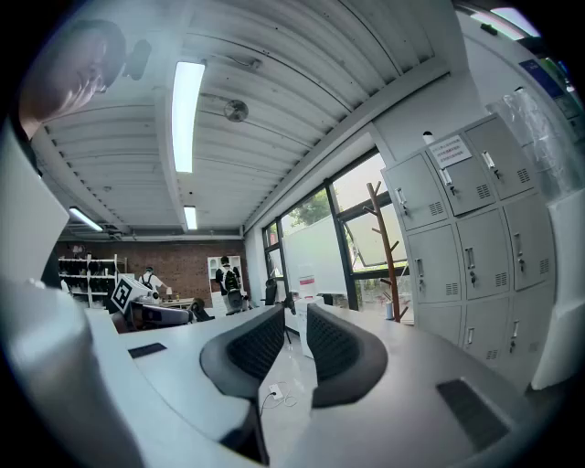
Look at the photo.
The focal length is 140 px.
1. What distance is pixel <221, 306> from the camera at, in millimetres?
About 3417 mm
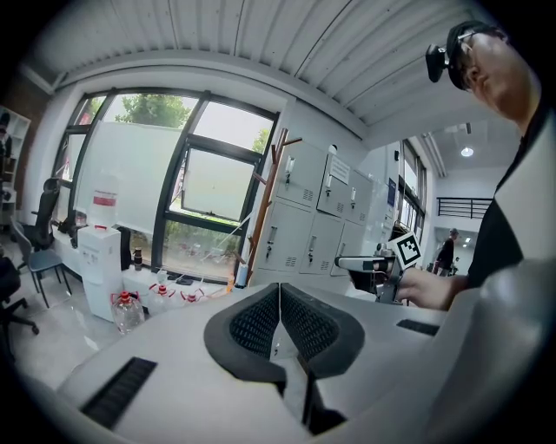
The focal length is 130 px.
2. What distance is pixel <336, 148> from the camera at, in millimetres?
About 944 mm
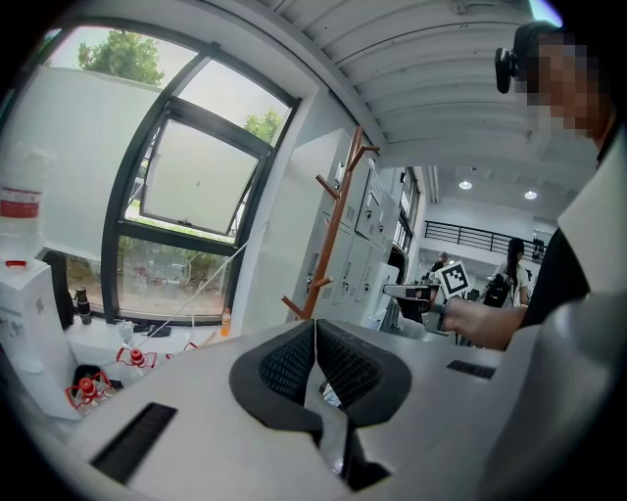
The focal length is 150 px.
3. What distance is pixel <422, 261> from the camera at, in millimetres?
About 5870 mm
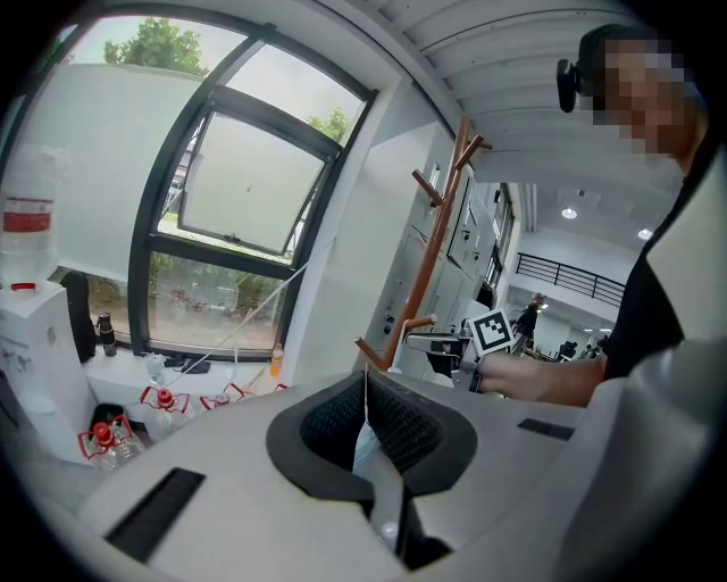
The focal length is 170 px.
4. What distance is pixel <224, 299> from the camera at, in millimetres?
About 909 mm
